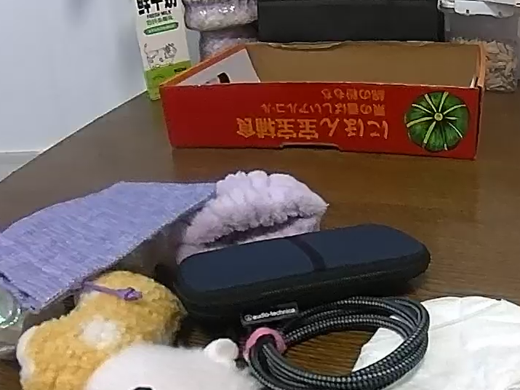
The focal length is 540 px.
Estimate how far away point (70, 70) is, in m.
0.948
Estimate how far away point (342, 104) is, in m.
0.482
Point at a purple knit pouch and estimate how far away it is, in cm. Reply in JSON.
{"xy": [84, 236], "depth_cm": 28.3}
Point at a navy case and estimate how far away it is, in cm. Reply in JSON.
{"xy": [303, 268], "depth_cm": 27.8}
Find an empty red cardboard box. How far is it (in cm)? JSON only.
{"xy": [325, 124], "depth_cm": 49.8}
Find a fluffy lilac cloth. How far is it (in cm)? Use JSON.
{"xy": [260, 207], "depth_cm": 32.6}
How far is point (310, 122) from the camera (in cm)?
50.2
